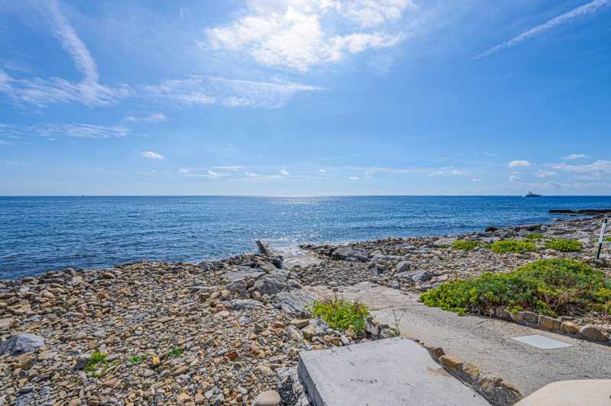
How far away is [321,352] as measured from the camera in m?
4.05

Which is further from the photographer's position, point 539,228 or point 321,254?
point 539,228

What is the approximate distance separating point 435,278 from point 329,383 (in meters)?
8.35

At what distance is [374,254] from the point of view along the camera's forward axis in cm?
1686

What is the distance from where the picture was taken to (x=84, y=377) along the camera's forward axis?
4164mm

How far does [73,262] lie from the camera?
16.5 metres

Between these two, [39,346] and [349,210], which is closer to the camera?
[39,346]

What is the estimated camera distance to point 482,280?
7.83m

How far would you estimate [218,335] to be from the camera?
5219 millimetres

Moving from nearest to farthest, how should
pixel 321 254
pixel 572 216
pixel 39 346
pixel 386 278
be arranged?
pixel 39 346, pixel 386 278, pixel 321 254, pixel 572 216

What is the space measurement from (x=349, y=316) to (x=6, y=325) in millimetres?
7269

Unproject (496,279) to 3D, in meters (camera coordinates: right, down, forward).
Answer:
(4.87, 1.95, 7.46)

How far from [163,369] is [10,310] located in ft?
19.3

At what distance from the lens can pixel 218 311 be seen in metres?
6.61

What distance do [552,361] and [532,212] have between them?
7639 cm

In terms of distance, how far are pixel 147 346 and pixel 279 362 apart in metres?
2.36

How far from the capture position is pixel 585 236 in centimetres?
2038

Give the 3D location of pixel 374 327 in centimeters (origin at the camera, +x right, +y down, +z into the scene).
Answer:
(126, 227, 534)

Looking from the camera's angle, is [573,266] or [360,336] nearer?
[360,336]

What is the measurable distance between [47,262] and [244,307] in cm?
1681

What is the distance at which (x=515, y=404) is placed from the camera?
3086 millimetres

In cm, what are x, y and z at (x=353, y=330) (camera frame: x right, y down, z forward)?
(88, 237, 543)

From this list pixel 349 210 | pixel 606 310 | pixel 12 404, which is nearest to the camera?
pixel 12 404
